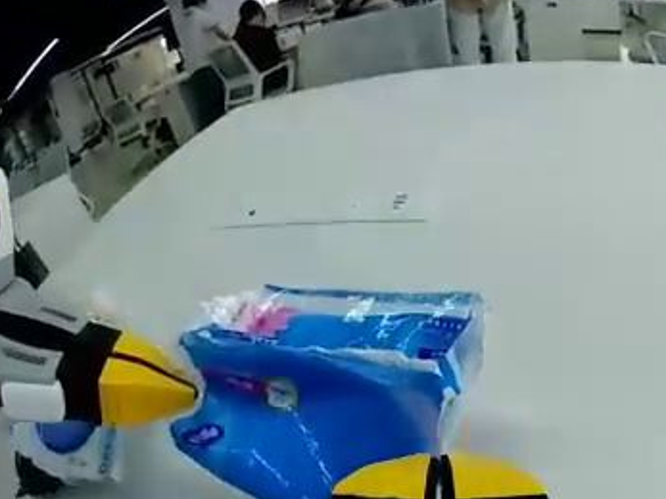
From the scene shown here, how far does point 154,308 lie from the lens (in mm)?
430

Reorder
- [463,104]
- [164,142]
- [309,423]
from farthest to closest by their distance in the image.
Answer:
[164,142] > [463,104] > [309,423]

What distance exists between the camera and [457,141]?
1.647ft

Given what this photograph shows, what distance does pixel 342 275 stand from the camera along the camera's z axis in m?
0.358

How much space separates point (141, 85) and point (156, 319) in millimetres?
5681

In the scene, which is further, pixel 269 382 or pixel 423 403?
pixel 269 382

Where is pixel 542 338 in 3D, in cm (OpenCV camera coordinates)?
(13.5, 5.8, 23.4)

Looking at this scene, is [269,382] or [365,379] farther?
[269,382]

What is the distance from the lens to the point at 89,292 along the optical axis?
53.9cm

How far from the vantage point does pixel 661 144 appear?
359 millimetres

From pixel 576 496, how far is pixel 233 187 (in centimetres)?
59.5

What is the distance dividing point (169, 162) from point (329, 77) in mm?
497

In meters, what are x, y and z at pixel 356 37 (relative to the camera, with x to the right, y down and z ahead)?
(0.036, -0.591, 1.023)

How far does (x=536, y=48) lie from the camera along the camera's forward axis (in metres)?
2.339

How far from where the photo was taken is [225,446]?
0.155 meters

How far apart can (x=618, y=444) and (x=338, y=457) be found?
15.3 cm

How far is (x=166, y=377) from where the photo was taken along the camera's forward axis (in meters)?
0.176

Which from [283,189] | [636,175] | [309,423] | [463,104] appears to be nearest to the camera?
[309,423]

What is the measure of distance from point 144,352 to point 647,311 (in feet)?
1.018

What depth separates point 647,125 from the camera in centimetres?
40.3

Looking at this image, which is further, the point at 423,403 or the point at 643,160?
the point at 643,160

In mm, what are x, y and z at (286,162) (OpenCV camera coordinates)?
(-76, -137, 630)

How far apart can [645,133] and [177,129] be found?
462.2 centimetres
